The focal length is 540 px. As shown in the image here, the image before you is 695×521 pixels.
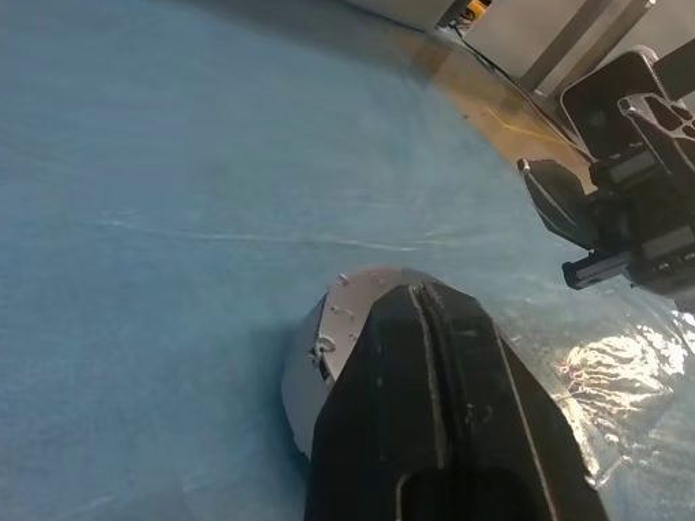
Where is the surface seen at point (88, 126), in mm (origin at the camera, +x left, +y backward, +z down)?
(124, -256, -64)

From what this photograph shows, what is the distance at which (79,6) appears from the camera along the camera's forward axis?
13.22 inches

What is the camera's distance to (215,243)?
24.5 cm

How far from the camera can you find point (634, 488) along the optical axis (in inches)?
11.27

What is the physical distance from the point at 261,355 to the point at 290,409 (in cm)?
3.1

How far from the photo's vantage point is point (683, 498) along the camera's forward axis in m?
0.307

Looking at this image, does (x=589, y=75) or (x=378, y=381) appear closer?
(x=378, y=381)

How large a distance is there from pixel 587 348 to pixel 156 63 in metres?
0.348

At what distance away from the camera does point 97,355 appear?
176 mm

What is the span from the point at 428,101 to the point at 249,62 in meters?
0.263

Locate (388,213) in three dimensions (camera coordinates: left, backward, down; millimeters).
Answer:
(-28, -361, -32)

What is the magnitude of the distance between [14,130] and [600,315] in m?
0.415

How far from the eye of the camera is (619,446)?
12.11 inches

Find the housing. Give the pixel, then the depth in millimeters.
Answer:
(316, 341), 176 millimeters

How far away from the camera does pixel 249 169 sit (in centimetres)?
30.4

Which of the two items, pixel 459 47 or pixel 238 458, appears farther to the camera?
pixel 459 47

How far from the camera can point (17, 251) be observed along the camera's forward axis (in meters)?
0.187
